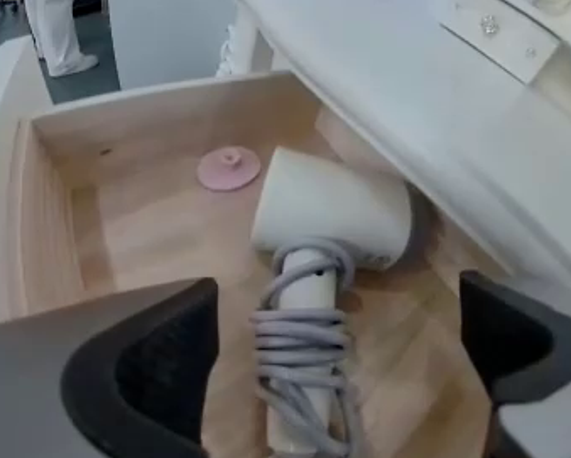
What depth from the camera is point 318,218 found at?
152mm

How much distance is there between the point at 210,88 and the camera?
16.8 cm

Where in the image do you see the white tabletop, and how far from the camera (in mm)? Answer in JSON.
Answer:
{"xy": [478, 146], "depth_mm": 106}

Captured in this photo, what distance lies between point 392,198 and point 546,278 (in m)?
0.100

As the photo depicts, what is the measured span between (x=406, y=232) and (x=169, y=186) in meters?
0.181

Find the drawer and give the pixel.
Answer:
(53, 223)

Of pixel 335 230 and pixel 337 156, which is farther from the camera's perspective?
pixel 337 156

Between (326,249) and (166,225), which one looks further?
(166,225)

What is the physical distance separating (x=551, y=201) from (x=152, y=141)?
10.60 inches

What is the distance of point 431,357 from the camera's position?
0.178 m

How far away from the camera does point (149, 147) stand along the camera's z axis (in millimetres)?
187

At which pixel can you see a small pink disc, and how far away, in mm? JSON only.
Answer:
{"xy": [228, 169], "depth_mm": 218}

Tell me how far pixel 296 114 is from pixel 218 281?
0.166 meters

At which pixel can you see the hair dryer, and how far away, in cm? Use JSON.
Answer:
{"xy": [309, 289], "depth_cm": 14.5}

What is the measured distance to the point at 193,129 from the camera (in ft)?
0.634

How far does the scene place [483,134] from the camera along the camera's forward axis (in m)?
0.114

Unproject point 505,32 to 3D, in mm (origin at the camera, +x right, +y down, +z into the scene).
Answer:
(270, -229, 176)

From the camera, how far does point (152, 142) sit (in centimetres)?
18.5

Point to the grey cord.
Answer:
(304,374)

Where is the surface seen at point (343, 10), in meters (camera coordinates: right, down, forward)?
(0.047, -0.201, 0.176)

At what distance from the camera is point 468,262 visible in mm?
177

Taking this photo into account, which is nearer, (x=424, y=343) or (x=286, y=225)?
(x=286, y=225)
